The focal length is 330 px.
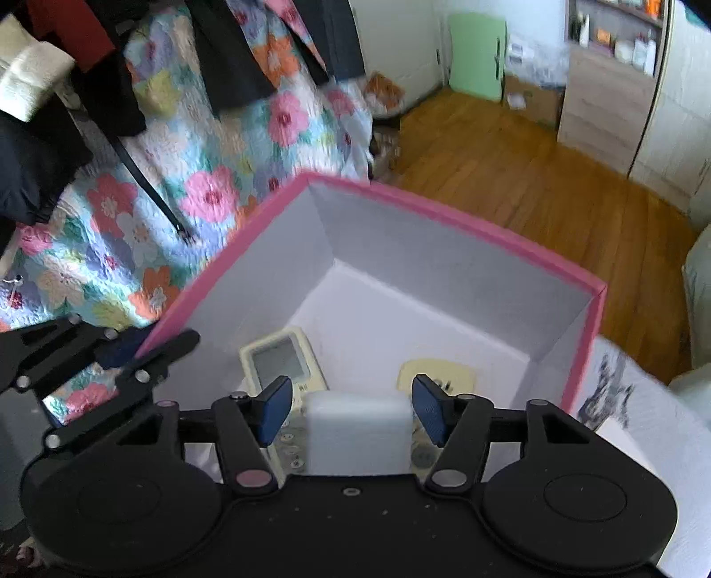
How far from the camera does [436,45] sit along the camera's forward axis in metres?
1.554

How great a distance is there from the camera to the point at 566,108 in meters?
1.181

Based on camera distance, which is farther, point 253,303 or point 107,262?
point 107,262

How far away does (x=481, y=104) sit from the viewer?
164.6 cm

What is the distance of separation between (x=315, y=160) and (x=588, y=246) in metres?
1.069

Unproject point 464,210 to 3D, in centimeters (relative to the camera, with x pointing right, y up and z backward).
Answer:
(44.9, 39.4, -123.9)

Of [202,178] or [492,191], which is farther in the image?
[492,191]

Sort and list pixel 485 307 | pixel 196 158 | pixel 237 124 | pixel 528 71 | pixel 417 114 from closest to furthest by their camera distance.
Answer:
pixel 485 307, pixel 196 158, pixel 237 124, pixel 528 71, pixel 417 114

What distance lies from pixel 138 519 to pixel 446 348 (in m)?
0.231

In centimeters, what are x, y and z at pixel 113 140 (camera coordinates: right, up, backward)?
(-49.3, 34.6, -48.3)

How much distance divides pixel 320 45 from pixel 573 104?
52.68 inches

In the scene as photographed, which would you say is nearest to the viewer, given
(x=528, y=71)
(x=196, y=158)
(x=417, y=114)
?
(x=196, y=158)

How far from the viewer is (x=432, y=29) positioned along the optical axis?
56.60 inches

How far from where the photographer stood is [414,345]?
9.83 inches

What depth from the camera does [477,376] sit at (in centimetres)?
22.8

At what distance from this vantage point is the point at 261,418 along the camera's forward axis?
97mm

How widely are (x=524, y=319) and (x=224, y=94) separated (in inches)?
31.28

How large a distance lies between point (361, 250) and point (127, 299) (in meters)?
0.745

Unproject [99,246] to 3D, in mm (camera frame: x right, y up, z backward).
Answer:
(-584, 141, -590)

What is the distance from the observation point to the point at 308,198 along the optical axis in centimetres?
22.9

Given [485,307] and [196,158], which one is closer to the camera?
[485,307]

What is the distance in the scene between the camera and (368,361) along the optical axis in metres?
0.251

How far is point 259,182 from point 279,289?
0.731m
